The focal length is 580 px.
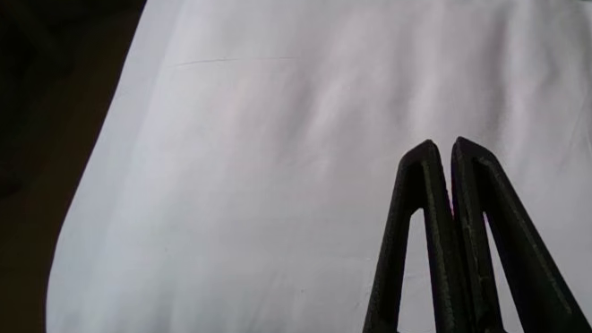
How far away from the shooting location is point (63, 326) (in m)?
0.35

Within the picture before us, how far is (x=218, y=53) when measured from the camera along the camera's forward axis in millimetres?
415

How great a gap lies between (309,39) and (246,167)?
0.11 m

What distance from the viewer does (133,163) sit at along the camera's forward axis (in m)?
0.37

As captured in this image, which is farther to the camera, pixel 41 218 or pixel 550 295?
pixel 41 218

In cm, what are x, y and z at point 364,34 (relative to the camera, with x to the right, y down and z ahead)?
(5.0, -9.3, 41.5)

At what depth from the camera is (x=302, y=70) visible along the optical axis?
398mm

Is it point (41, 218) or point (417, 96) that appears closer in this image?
point (417, 96)

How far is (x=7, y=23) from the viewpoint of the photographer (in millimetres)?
1287

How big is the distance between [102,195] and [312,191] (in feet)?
0.40

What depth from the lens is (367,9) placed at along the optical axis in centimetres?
43.1

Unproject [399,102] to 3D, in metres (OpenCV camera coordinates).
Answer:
(0.068, -0.041, 0.374)

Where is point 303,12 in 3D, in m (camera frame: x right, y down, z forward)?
(0.007, -0.112, 0.434)

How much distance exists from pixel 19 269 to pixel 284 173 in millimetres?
949

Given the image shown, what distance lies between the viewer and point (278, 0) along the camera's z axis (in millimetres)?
445

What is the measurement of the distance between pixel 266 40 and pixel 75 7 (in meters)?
1.29

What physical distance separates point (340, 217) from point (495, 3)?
217mm

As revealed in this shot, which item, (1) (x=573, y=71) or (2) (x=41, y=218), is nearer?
(1) (x=573, y=71)

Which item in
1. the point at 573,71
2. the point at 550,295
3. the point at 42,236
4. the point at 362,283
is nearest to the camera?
the point at 550,295

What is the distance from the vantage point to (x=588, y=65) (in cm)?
37.6

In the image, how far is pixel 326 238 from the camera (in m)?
0.32

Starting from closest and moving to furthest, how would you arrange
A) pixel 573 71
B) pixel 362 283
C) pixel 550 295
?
pixel 550 295, pixel 362 283, pixel 573 71

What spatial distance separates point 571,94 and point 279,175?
198mm
